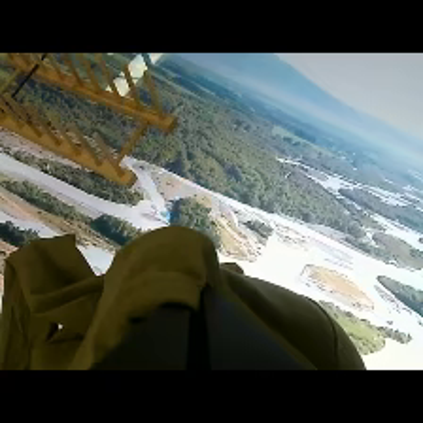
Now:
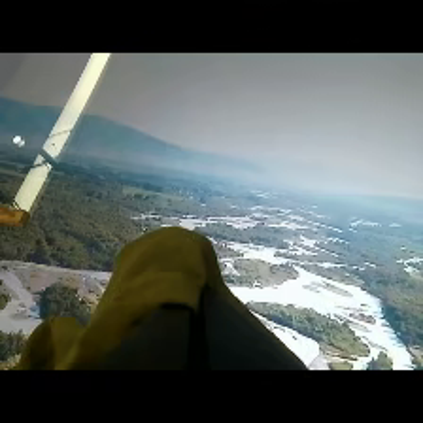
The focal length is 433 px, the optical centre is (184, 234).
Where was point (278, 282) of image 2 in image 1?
[416, 266]
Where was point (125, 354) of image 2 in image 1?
on the gripper
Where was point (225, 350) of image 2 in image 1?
on the gripper
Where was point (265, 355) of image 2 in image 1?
on the gripper
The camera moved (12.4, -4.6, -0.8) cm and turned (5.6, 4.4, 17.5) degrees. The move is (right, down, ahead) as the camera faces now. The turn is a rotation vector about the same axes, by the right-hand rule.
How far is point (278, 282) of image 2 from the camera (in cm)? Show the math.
Match in image 1: (416, 266)
Lens distortion: small
With the camera's turn undone = (416, 266) rotated by (-5.6, -4.4, -17.5) degrees = (381, 242)
Parallax in x = 381 - 278 = 103 px
Pixels from centre = 381 - 184 = 197 px
Depth = (focal length * move right - pixels from centre * move ahead) / parallax = (433 * 12.4 - 197 * (-0.8)) / 103 = (5369.2 - (-157.6)) / 103 = 5526.8 / 103 = 53.7 cm
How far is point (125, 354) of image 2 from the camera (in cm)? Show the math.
Match in image 1: it moves with the camera, so can't triangulate
Depth: about 10.6 cm
